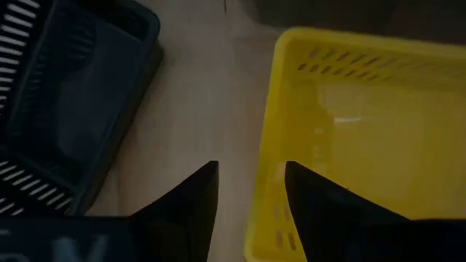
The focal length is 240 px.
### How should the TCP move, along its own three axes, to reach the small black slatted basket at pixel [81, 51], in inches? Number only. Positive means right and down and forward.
-4.6, -2.1, 3.0

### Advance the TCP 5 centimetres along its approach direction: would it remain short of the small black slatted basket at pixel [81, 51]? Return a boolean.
True

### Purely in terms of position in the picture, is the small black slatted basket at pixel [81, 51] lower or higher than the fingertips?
Higher

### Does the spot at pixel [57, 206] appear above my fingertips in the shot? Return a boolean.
False

